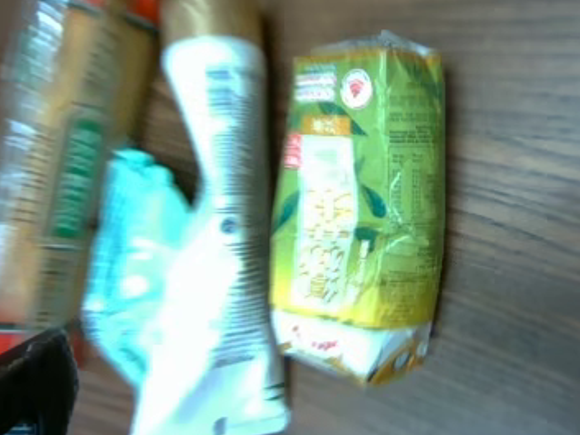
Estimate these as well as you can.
side-to-side offset of the gold cap from fingertips
Give it in cm.

left by 5.6 cm

Tell me whether the gold cap is above or below the gripper axis in the wrist view, and how far. Give it in cm.

up by 3.6 cm

How far does the packet near (360, 194) sit to either side of the jaws in cm?

right by 1.0 cm

What's the forward offset of the packet near (360, 194) from the fingertips along the tool axis in cm?

approximately 10.9 cm

Along the gripper's pointing direction, how far is the fingertip plane from the gold cap in cm?

approximately 17.1 cm

